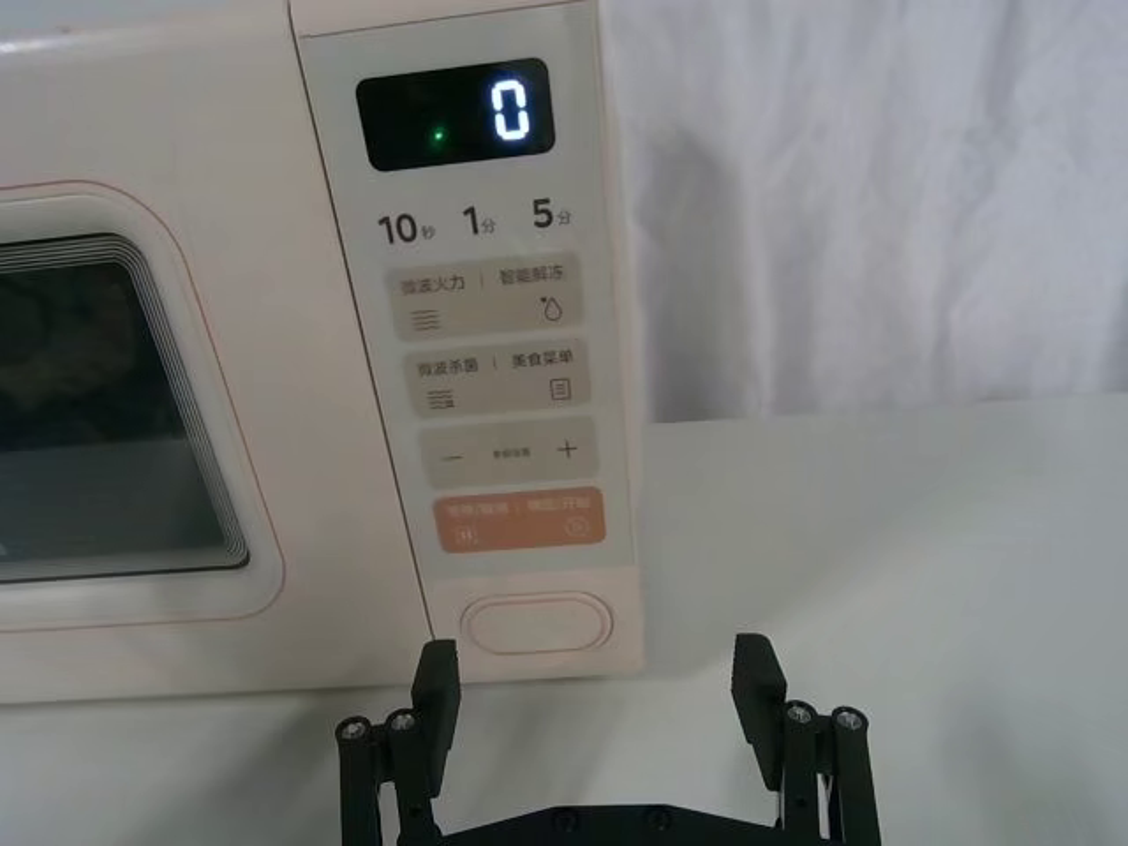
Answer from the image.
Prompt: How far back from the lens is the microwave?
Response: Roughly 23.2 centimeters

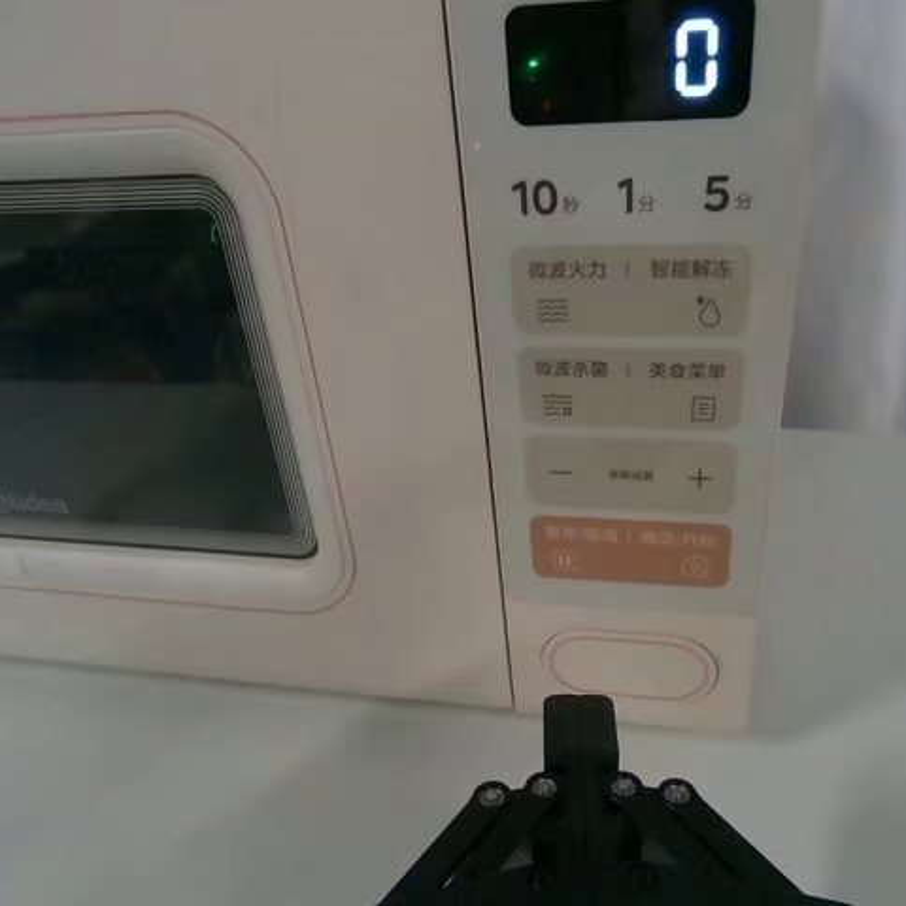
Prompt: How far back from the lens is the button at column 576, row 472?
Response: Roughly 21.2 centimeters

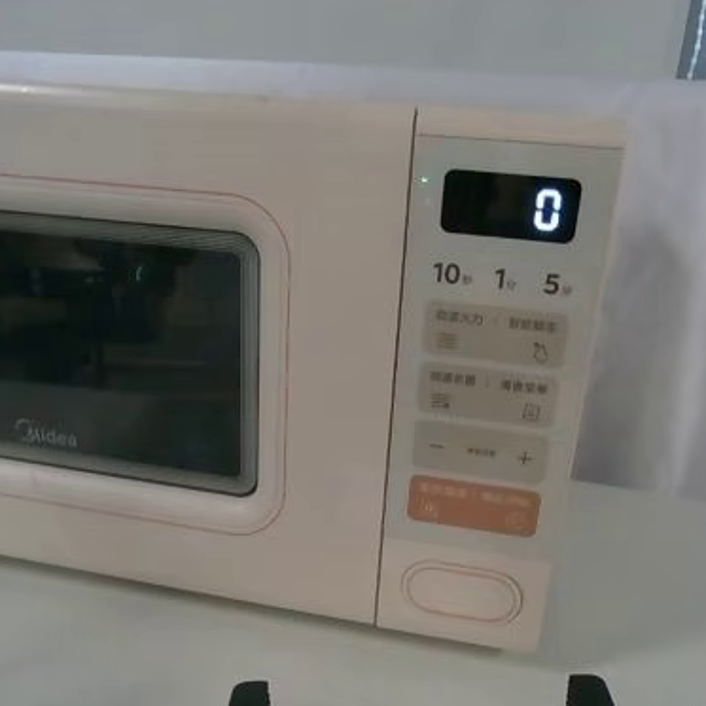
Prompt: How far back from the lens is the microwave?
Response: Roughly 34.3 centimeters

